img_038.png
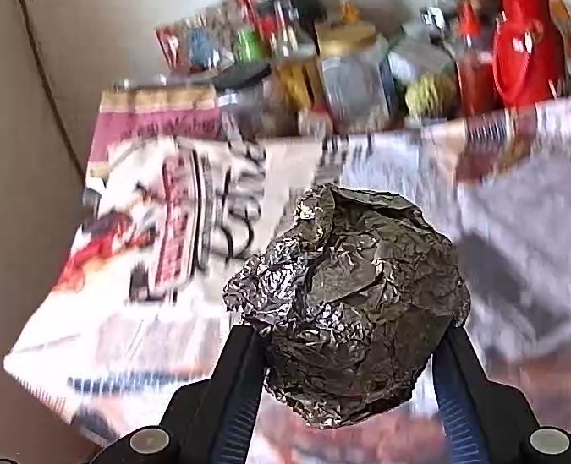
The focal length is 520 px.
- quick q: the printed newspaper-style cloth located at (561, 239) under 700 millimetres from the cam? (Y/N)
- Y.
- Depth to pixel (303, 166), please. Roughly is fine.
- I'd estimate 745 millimetres.
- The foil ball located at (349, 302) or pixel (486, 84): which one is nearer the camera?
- The foil ball located at (349, 302), by the look of it.
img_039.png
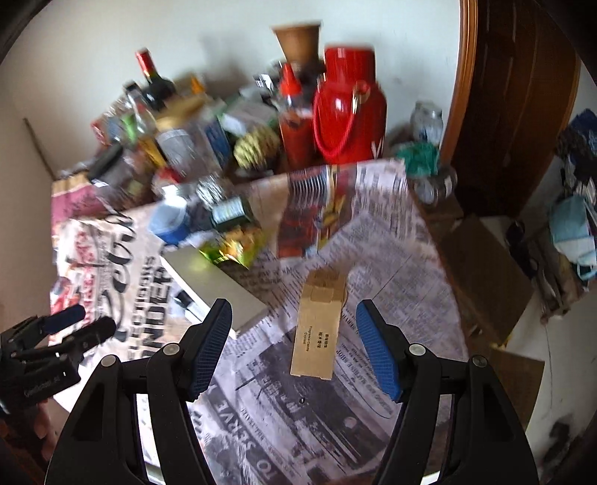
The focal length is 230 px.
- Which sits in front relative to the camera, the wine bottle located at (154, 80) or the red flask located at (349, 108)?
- The red flask, by the look of it.
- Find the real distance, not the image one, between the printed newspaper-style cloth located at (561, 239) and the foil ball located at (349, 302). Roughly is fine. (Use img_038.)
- ~454 millimetres
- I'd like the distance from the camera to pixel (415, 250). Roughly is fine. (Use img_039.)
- The depth is 255 millimetres.
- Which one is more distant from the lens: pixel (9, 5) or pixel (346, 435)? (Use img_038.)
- That's pixel (9, 5).
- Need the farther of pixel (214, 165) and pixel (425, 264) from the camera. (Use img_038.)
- The more distant is pixel (214, 165).
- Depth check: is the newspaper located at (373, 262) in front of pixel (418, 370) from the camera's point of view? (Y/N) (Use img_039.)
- N.
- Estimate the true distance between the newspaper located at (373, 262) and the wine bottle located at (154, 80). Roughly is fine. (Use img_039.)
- 513 millimetres or so.
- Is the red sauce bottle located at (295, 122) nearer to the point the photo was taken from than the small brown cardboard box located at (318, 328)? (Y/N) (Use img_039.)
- N.
